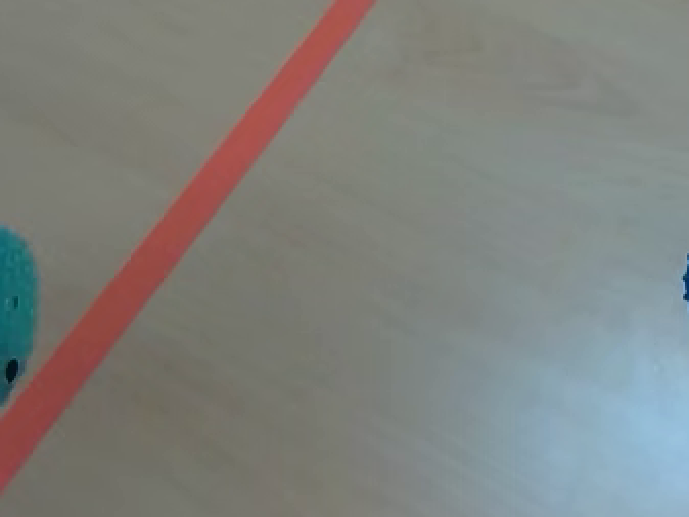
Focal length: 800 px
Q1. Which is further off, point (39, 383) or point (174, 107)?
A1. I think point (174, 107).

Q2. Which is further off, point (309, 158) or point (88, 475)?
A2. I think point (309, 158).

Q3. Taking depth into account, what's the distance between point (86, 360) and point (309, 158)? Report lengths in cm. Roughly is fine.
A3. They're about 14 centimetres apart.

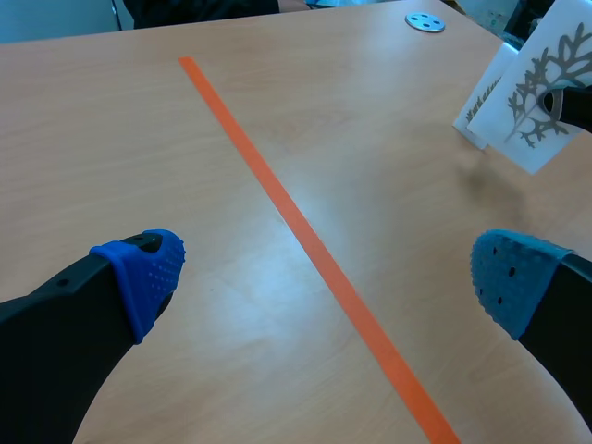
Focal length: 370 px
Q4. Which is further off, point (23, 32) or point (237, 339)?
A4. I think point (23, 32).

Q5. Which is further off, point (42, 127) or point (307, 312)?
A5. I think point (42, 127).

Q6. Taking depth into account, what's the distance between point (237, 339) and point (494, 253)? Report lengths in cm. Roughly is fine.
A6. They're about 22 centimetres apart.

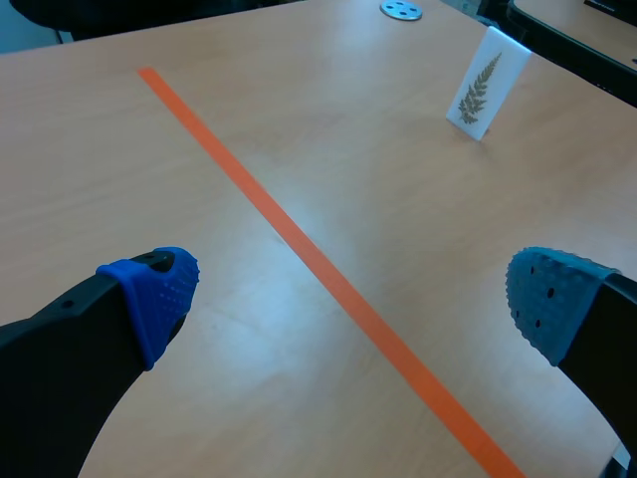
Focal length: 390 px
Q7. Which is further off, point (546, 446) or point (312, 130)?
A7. I think point (312, 130).

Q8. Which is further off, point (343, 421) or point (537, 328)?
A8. I think point (343, 421).

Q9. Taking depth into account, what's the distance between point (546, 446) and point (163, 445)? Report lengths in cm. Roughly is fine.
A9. They're about 26 centimetres apart.

